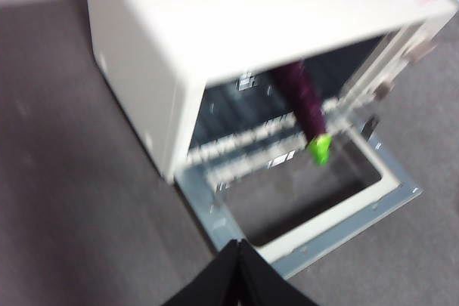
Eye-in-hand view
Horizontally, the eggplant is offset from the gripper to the right.
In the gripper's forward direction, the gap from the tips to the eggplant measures 30 cm.
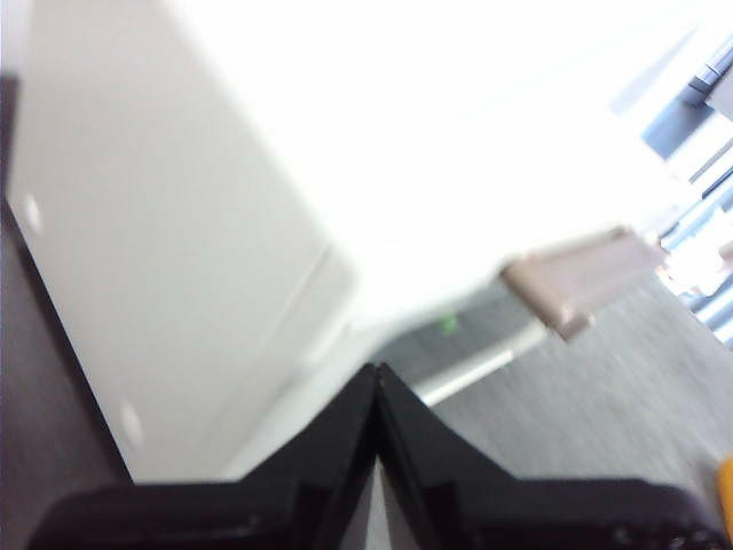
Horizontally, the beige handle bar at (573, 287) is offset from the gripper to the right.
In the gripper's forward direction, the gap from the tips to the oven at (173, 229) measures 6 cm.
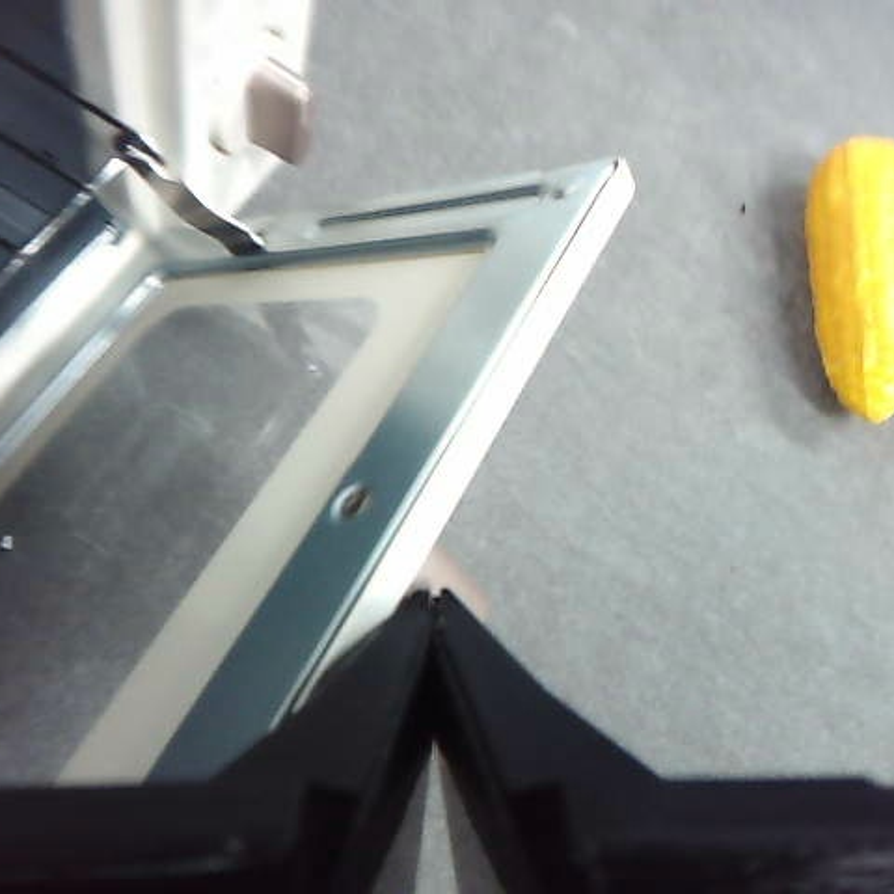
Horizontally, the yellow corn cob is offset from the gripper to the right.
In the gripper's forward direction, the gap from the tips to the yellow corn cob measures 25 cm.
